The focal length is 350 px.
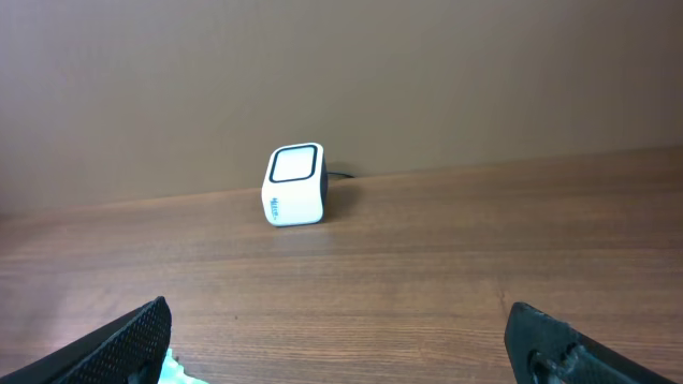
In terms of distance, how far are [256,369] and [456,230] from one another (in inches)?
10.96

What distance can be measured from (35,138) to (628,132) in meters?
1.089

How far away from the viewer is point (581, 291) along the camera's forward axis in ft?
1.039

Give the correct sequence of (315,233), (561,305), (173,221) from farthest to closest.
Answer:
1. (173,221)
2. (315,233)
3. (561,305)

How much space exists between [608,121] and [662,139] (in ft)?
0.282

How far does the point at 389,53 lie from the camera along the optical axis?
53.7 centimetres

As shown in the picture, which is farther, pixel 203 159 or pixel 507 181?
pixel 203 159

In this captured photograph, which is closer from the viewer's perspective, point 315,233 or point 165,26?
point 315,233

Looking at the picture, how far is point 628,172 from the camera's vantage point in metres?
0.487

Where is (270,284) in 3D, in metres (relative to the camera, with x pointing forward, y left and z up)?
(0.406, 0.083, -0.108)

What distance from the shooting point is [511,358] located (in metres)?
0.093

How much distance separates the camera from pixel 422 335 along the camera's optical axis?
0.305m

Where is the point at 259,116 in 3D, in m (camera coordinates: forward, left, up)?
(0.615, 0.146, 0.134)

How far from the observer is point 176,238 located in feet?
1.809

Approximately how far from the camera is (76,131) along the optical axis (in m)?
0.681

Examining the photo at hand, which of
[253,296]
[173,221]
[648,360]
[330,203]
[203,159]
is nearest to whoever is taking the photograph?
[648,360]

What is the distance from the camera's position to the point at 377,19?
0.518 metres

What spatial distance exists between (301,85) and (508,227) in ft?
1.255

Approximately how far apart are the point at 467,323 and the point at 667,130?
492 mm

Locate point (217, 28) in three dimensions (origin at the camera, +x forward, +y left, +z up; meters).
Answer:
(0.555, 0.200, 0.264)

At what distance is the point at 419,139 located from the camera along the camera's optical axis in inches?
23.38

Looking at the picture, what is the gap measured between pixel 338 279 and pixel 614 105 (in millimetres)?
494

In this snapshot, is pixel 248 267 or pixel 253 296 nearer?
pixel 253 296
